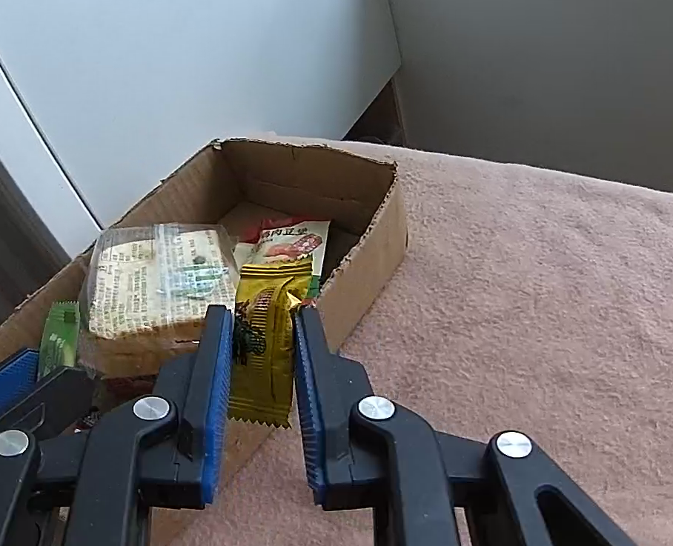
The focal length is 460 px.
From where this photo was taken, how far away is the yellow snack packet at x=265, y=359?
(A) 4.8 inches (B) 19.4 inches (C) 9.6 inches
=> A
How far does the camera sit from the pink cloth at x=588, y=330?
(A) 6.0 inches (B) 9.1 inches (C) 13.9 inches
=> B
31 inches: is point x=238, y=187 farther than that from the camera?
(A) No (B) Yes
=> A
